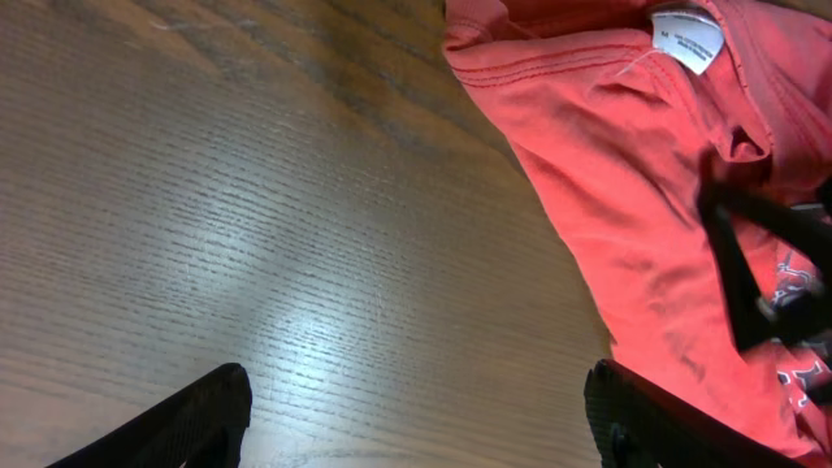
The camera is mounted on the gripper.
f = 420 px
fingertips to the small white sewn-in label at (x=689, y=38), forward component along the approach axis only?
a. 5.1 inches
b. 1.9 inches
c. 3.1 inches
a.
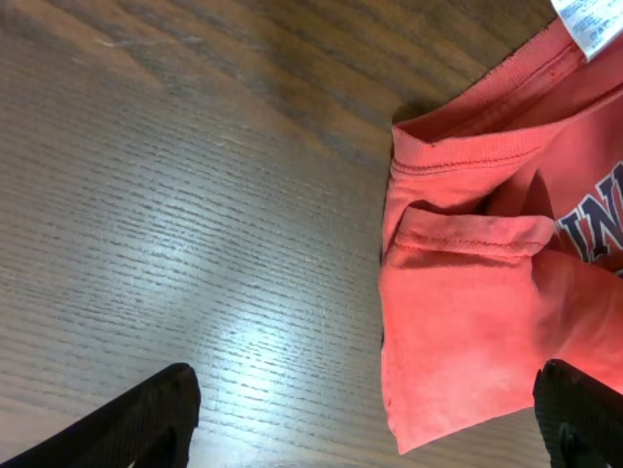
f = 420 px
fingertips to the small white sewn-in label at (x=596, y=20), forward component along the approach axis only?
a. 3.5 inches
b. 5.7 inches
b.
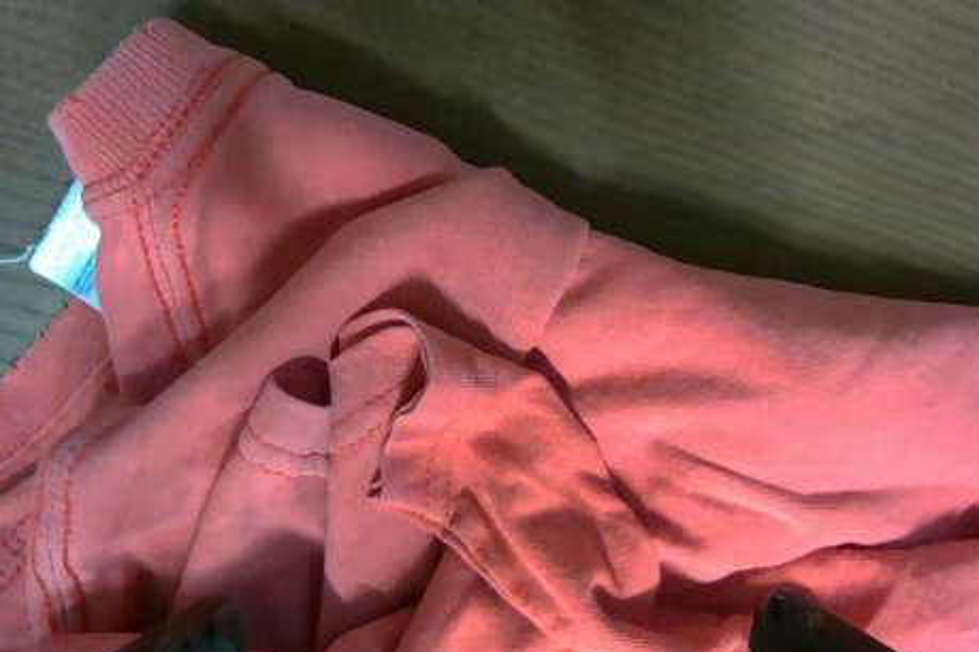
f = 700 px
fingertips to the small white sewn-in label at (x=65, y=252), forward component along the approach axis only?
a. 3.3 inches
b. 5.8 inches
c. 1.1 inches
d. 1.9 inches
a.
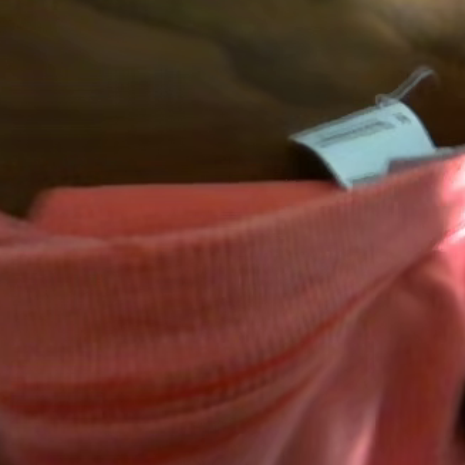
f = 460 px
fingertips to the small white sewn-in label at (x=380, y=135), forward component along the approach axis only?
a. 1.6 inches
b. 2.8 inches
a.
